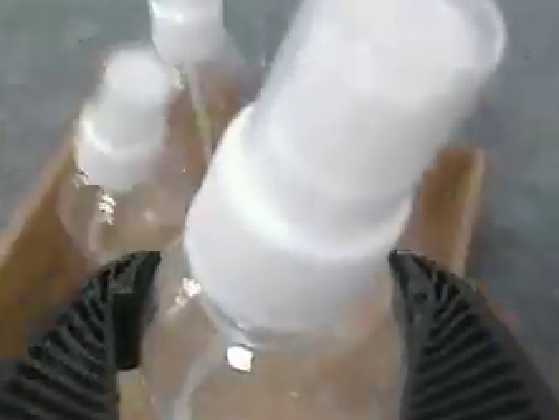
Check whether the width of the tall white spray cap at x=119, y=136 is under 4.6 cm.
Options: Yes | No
Yes
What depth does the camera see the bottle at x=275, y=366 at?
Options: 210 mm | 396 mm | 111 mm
111 mm
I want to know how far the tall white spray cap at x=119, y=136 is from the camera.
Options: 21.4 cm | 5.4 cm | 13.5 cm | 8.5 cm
21.4 cm
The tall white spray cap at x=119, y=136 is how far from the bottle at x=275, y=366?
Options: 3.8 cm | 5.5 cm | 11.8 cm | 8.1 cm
11.8 cm
